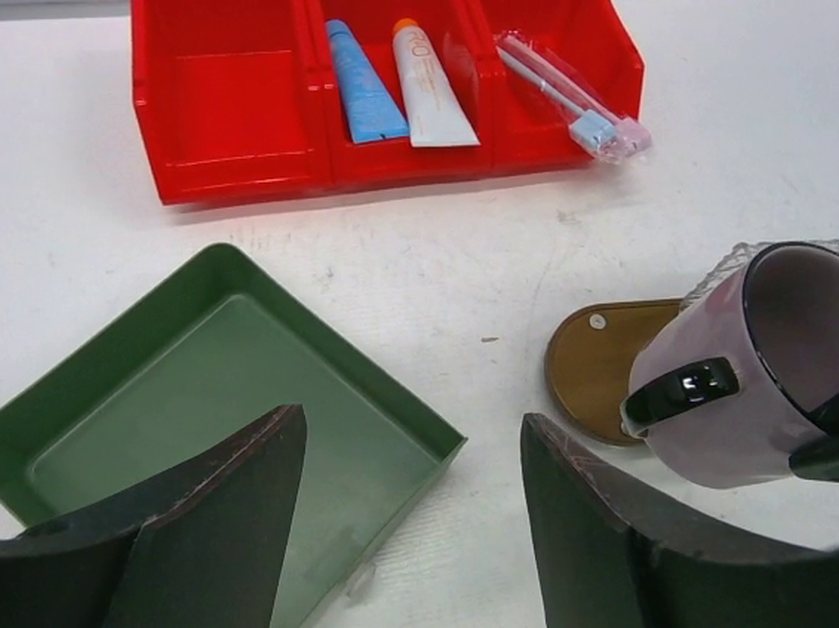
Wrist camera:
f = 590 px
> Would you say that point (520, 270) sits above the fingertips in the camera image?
Yes
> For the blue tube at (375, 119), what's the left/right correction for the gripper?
Left 1.6 inches
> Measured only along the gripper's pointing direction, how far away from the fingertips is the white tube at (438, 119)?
Around 12.7 inches
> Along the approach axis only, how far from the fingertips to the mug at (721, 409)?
Around 1.9 inches
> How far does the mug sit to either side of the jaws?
Right 4.7 inches
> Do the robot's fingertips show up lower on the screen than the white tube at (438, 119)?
Yes
